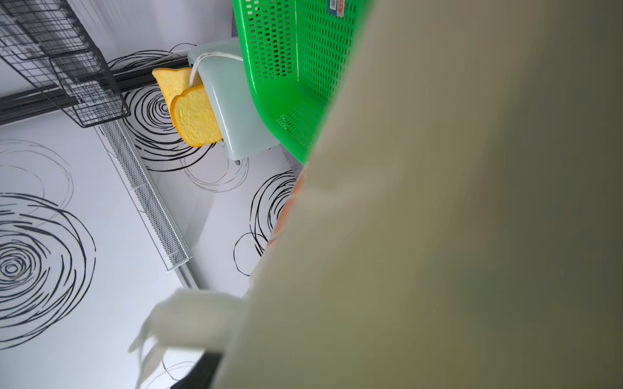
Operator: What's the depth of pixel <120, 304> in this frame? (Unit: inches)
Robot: 21.1 in.
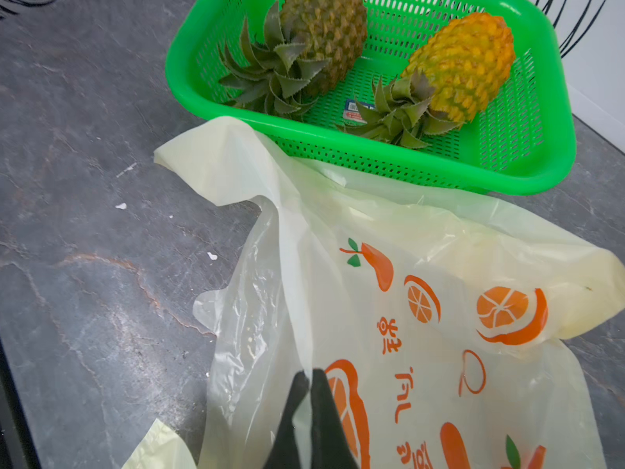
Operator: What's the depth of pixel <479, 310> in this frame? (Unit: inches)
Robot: 9.4 in.
